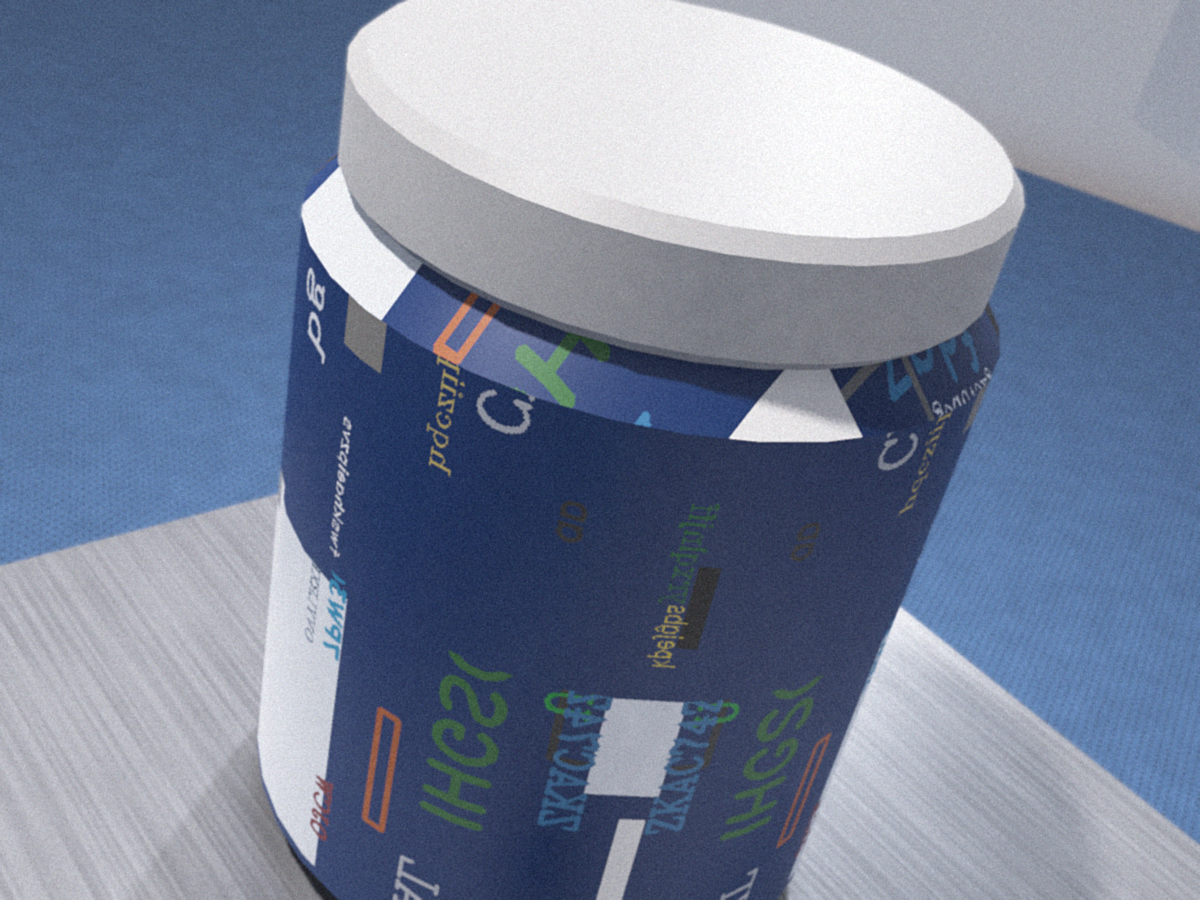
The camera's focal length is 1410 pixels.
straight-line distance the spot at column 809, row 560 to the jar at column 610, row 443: 2.8 centimeters
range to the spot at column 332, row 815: 18.3 centimeters
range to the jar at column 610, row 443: 13.9 centimeters
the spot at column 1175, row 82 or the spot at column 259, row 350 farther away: The spot at column 1175, row 82
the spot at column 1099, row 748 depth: 226.2 centimeters
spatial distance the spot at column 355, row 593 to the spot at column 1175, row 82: 563.7 centimeters
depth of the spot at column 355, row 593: 16.4 centimeters
